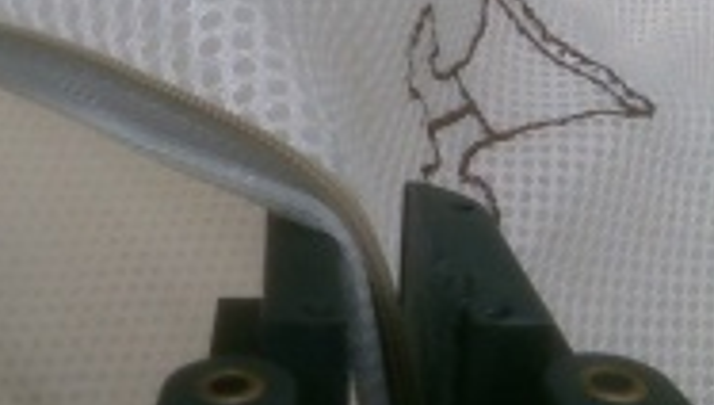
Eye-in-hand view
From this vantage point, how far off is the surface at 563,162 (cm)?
21.2 cm

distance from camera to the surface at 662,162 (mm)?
216 mm

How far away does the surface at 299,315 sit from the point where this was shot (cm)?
8.1 cm

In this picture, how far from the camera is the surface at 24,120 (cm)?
18.8 cm

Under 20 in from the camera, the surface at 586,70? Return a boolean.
true

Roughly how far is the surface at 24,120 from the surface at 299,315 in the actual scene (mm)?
132 mm

